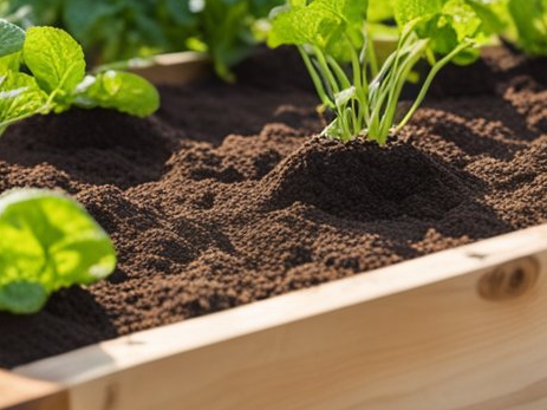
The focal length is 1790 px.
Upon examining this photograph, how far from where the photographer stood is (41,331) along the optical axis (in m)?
1.94

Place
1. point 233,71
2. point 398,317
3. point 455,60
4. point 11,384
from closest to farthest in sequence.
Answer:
point 11,384
point 398,317
point 455,60
point 233,71

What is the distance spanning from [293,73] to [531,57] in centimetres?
49

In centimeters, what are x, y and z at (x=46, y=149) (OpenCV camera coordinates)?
(-39, -10, 305)

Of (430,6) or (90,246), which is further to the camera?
(430,6)

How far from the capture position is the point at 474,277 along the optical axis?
2.10 meters

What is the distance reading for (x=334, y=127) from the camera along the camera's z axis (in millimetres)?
2784

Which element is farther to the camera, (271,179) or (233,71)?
(233,71)

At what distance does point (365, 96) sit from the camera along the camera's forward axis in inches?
113

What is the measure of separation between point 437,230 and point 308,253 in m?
0.20

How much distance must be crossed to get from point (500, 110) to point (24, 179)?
106cm

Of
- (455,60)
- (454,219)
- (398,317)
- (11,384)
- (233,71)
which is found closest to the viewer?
(11,384)

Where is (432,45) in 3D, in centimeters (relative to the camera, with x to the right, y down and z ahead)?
(25, -25, 282)

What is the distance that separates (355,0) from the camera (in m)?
2.61

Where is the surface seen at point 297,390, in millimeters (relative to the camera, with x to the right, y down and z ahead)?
(25, 201, 1947)

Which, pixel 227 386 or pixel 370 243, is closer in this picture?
pixel 227 386

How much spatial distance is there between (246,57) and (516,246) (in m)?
1.65

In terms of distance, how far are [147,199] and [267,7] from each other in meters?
1.08

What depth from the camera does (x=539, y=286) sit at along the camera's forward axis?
218cm

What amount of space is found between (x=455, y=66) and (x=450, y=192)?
38.2 inches

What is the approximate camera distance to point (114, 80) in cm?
287

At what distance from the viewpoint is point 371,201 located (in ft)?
8.46

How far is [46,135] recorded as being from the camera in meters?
3.08
